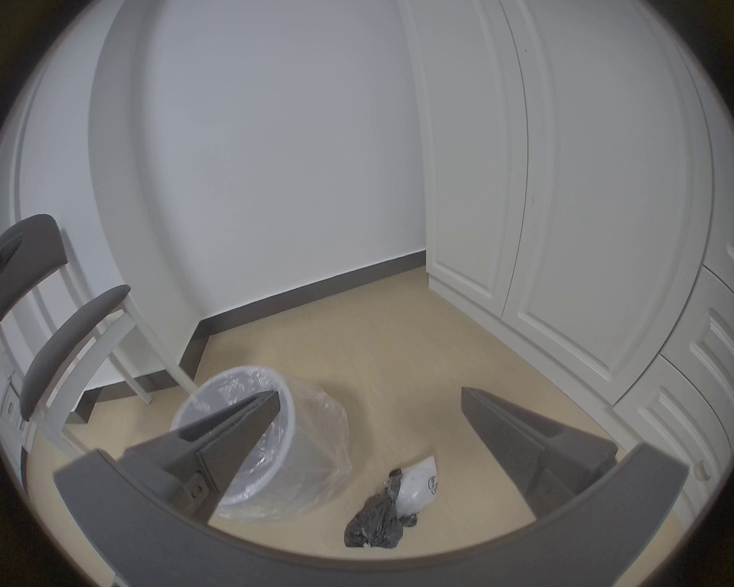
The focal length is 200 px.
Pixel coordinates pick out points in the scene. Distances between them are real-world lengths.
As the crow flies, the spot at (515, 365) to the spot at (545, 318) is 7.0 inches.
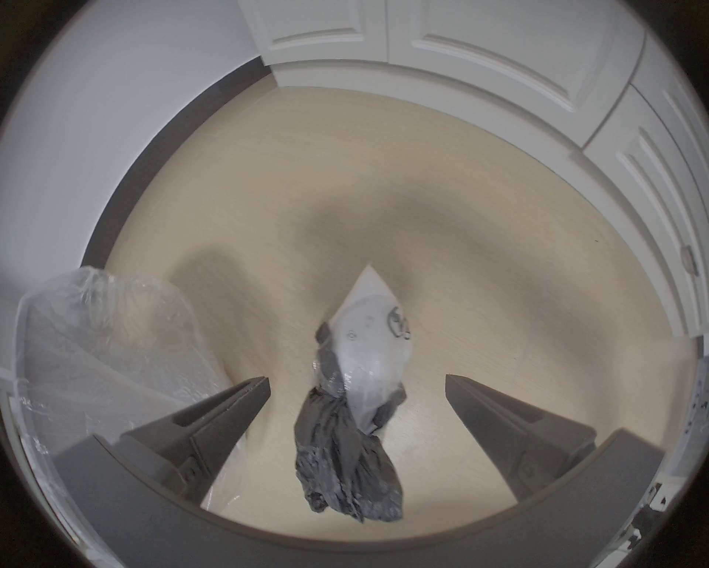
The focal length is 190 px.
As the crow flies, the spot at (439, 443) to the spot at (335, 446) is 6.1 inches.
